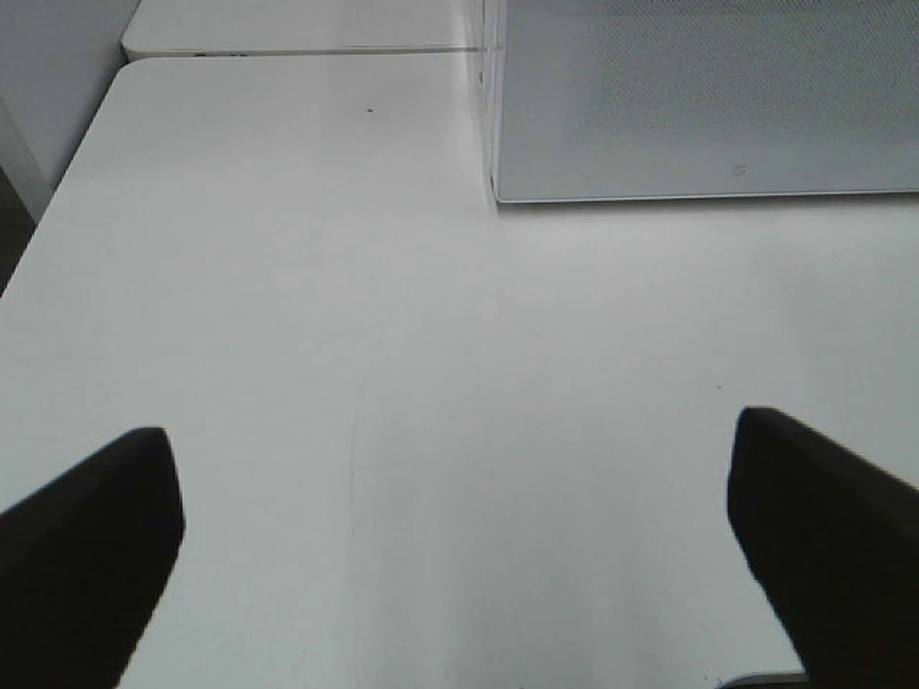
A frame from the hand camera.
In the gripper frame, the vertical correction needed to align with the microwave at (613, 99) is 4 cm up.
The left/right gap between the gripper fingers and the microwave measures 11 cm right.
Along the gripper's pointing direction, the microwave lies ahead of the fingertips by 37 cm.
